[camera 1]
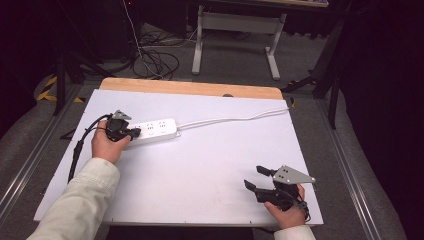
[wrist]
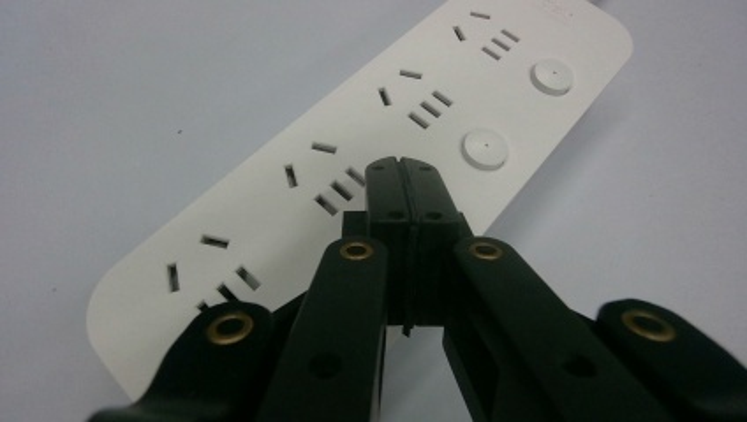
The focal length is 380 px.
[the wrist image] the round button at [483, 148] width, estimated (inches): 0.6
